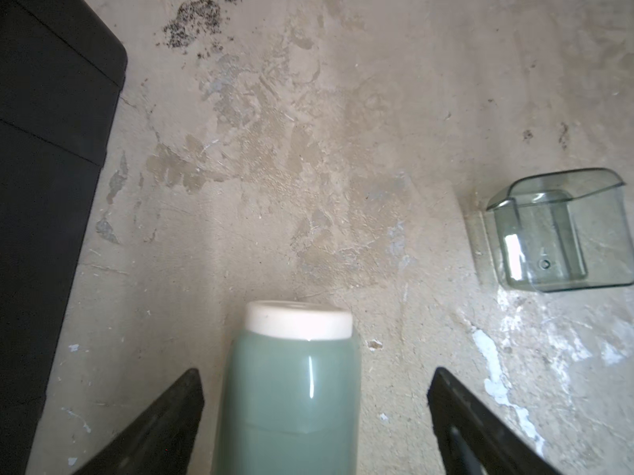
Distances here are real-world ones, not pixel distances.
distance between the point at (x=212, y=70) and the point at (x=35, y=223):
168 millimetres
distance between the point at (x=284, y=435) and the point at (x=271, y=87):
217 millimetres
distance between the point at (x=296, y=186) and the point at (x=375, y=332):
109 millimetres
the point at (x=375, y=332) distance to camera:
170 millimetres
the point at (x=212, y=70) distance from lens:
228 millimetres
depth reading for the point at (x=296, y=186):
196 millimetres
